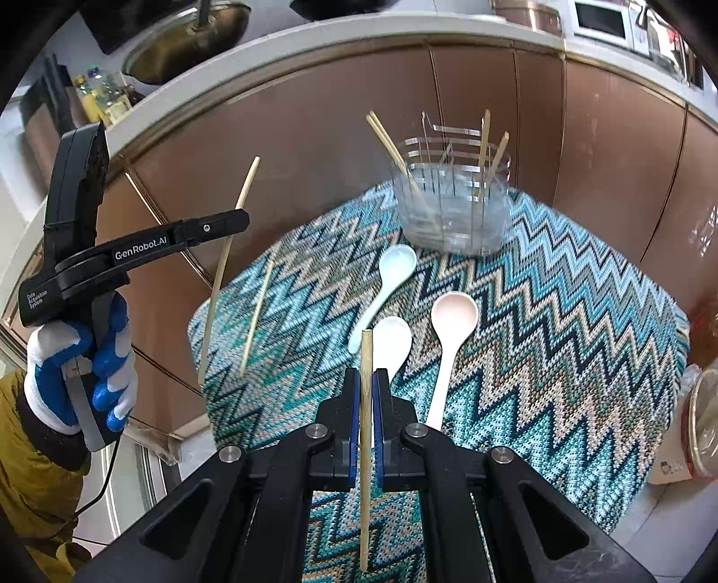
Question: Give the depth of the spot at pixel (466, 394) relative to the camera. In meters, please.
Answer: 0.241

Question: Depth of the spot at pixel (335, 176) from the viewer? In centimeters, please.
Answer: 46.6

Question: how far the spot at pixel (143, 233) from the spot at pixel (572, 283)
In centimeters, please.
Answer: 42.1

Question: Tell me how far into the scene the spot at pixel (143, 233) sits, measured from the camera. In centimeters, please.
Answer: 10.7

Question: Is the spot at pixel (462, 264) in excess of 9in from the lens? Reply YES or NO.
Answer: YES.

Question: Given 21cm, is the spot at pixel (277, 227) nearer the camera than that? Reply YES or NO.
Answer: NO.

